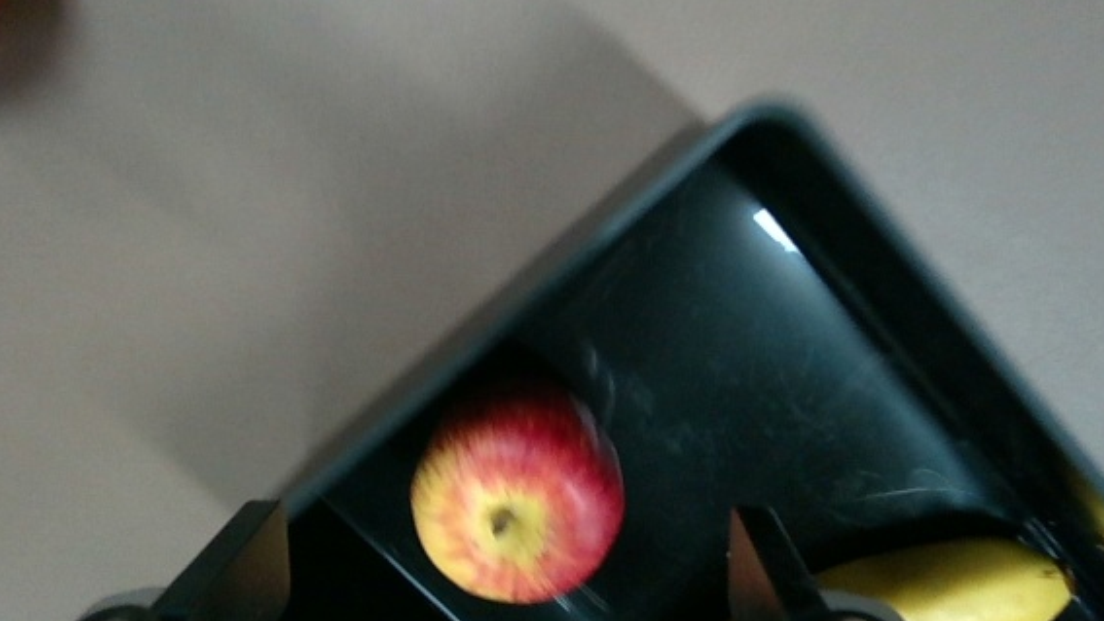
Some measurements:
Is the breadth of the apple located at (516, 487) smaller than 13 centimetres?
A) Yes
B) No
A)
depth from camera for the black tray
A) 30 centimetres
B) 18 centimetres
A)
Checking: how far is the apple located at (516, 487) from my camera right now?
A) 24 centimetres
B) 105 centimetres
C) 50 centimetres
A)
